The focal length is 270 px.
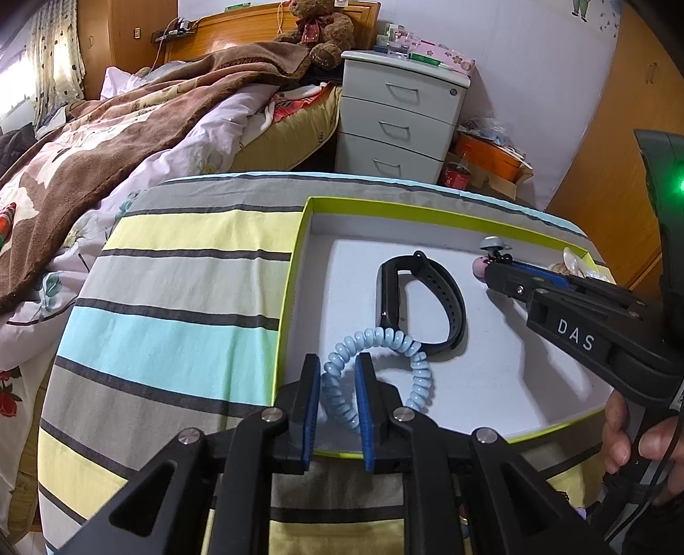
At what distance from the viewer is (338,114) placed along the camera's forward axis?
0.830 meters

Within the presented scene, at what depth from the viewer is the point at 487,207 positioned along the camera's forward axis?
0.853 ft

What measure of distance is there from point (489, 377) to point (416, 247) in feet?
0.356

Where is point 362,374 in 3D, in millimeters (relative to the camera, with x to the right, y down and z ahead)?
(8, 38, 104)

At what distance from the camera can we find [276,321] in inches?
6.03

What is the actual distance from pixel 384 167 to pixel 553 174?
3.013 feet

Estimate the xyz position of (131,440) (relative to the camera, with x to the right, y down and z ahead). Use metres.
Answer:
(-0.116, 0.088, 0.095)

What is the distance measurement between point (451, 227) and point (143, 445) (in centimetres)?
24.8

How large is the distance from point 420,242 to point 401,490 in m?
0.169

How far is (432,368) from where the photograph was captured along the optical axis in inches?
5.62

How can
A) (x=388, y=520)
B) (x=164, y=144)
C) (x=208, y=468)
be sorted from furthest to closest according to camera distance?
(x=164, y=144), (x=388, y=520), (x=208, y=468)

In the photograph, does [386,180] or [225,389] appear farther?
[386,180]

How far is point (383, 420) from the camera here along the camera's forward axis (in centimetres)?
7.4

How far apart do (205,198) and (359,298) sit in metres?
0.170

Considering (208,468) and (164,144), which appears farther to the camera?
(164,144)

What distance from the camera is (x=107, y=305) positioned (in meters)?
0.143

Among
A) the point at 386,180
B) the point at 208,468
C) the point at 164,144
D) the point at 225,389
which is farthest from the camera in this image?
the point at 164,144

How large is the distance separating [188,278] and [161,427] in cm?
10.0

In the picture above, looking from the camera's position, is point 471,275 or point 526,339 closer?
point 526,339

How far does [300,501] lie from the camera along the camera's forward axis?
0.312 feet

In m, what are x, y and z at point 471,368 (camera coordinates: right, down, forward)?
(0.079, 0.054, 0.145)

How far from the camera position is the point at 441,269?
6.55 inches

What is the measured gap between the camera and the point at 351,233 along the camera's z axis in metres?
0.199
